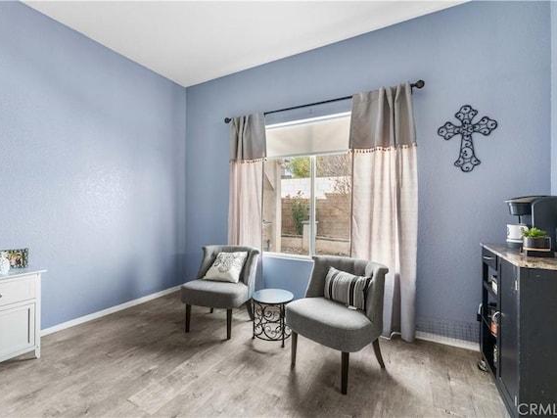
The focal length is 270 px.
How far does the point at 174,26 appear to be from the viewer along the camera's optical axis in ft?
8.98

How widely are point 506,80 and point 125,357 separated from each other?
3.84m

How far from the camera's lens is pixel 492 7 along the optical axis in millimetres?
2311

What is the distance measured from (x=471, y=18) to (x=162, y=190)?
12.6ft

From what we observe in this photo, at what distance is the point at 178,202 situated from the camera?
3994 millimetres

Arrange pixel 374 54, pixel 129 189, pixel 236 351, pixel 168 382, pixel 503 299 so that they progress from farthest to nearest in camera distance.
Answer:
pixel 129 189, pixel 374 54, pixel 236 351, pixel 168 382, pixel 503 299

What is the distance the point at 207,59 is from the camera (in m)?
3.31

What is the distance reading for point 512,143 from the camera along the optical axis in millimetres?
2252

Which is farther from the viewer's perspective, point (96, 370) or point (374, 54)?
point (374, 54)

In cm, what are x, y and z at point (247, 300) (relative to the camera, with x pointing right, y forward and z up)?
(-31, 267, -90)

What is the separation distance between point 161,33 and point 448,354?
4.07 meters

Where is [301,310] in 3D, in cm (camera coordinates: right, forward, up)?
(17, 204, -77)

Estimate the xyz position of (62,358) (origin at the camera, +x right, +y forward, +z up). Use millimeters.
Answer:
(-1711, 2128, -1184)

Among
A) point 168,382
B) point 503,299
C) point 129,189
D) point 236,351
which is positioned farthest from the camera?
point 129,189

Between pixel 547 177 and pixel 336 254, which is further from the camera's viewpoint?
pixel 336 254

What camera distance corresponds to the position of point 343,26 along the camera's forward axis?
2.73 meters

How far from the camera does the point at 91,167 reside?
115 inches

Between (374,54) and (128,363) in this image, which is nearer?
(128,363)

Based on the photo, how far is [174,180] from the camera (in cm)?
392

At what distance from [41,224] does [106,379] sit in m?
1.60

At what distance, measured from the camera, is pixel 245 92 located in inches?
141

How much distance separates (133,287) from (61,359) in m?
1.27

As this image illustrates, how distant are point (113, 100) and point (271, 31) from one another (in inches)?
77.0
